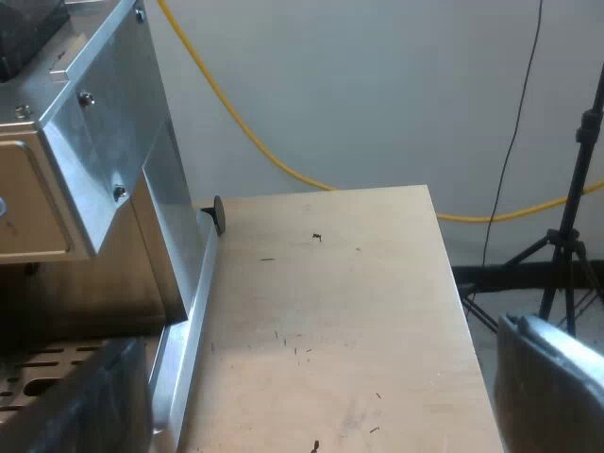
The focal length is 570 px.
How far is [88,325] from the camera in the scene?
0.573 metres

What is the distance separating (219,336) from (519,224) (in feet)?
3.174

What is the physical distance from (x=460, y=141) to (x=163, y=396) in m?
0.972

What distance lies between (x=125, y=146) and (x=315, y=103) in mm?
828

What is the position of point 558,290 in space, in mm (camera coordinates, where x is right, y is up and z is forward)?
(595, -128, 1396)

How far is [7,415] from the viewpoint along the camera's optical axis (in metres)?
0.497

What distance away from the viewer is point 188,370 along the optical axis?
21.46 inches

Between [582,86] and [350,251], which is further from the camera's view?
[582,86]

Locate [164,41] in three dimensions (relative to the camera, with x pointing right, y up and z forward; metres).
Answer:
(-0.289, 0.389, 1.152)

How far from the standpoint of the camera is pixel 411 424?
529 millimetres

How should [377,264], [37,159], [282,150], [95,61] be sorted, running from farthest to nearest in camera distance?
[282,150] → [377,264] → [95,61] → [37,159]

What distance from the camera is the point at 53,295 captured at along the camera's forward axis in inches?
21.81

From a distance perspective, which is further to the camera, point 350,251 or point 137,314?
point 350,251

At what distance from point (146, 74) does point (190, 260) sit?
0.191m

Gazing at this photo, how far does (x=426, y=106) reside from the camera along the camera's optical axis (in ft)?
4.056

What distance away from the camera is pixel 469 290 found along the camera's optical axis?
1515mm

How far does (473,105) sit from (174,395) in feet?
3.154

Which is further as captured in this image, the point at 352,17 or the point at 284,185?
the point at 284,185

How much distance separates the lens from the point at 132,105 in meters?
0.471

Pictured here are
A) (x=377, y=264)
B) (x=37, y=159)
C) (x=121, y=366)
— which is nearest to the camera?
(x=121, y=366)

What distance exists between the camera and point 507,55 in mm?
1172

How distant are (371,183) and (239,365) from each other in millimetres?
833

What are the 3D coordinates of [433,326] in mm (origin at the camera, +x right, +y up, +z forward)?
(132, -95, 618)
